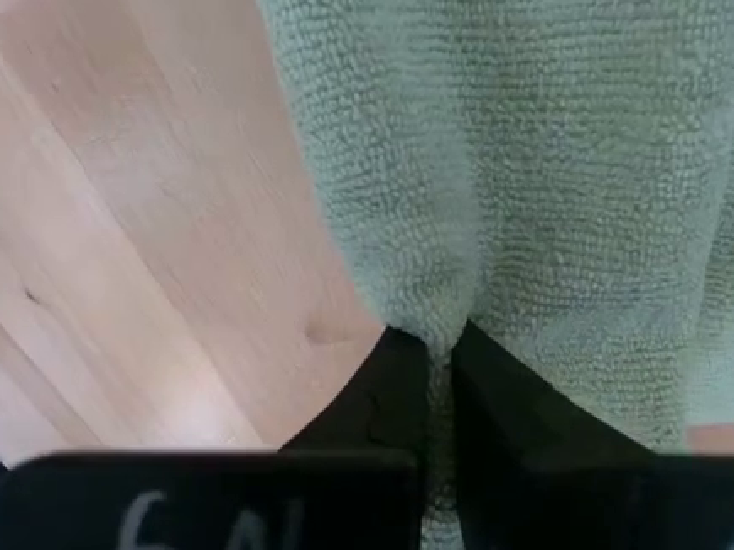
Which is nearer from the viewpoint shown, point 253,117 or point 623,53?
point 623,53

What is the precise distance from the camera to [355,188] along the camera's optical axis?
0.327ft

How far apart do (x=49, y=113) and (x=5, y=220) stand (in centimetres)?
5.3

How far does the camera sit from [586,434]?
0.064m

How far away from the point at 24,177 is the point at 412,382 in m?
0.161

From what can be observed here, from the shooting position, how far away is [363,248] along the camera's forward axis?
0.101m

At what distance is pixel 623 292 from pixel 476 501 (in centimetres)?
6.3

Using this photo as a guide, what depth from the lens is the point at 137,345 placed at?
210mm

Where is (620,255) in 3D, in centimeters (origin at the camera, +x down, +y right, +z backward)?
(-0.4, 5.4, -11.5)

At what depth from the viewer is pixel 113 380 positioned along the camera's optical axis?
227 millimetres

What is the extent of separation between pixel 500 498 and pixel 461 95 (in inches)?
2.90

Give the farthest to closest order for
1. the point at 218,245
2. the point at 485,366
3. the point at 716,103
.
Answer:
the point at 218,245, the point at 716,103, the point at 485,366

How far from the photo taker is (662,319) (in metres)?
0.123

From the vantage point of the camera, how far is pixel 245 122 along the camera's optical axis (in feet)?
0.480

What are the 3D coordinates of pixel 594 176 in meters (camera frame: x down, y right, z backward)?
(-0.020, 0.047, -0.111)

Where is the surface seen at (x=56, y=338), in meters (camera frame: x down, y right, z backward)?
(0.025, -0.124, -0.222)

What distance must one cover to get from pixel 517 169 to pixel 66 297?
173 mm

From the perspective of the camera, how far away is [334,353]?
18.4 cm

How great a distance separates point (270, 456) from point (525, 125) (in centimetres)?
9.2

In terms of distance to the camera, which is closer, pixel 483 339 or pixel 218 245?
pixel 483 339

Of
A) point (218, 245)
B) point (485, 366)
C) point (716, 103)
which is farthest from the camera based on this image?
point (218, 245)

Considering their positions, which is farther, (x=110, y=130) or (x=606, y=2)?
(x=110, y=130)

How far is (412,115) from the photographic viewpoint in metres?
0.099
